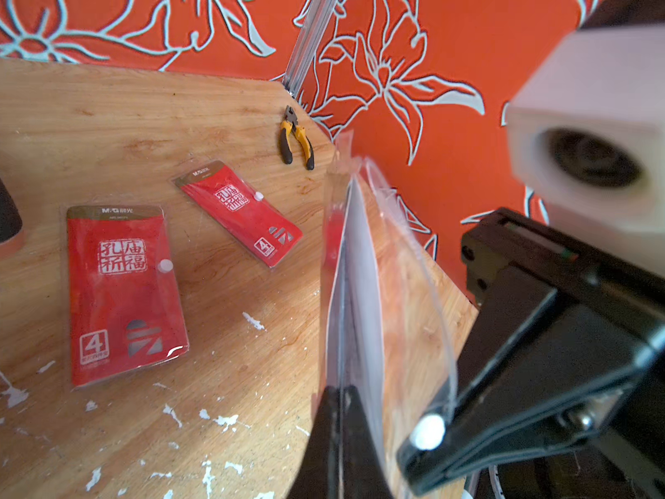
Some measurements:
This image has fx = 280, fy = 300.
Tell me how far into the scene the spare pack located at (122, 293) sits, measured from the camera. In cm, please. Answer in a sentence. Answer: The spare pack located at (122, 293) sits 25.8 cm from the camera.
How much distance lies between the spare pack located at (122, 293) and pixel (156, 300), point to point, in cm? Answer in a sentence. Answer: The vector from the spare pack located at (122, 293) to pixel (156, 300) has a length of 2.7 cm.
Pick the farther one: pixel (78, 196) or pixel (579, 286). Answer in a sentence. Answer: Of the two, pixel (78, 196) and pixel (579, 286), the farther is pixel (78, 196).
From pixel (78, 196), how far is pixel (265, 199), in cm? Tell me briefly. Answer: Between pixel (78, 196) and pixel (265, 199), the distance is 20.4 cm.
